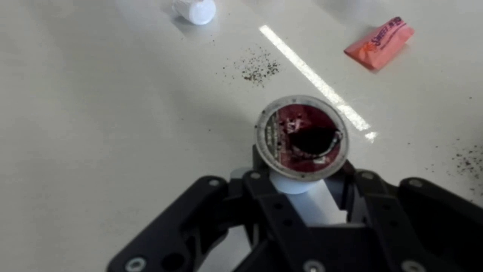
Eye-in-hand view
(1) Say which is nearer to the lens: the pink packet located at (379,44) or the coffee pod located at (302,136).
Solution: The coffee pod.
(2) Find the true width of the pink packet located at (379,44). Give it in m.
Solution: Around 0.029 meters.
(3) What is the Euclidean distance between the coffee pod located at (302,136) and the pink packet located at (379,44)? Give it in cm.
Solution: Around 13.2 centimeters.
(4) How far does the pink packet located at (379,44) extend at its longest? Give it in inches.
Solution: Around 2.0 inches.
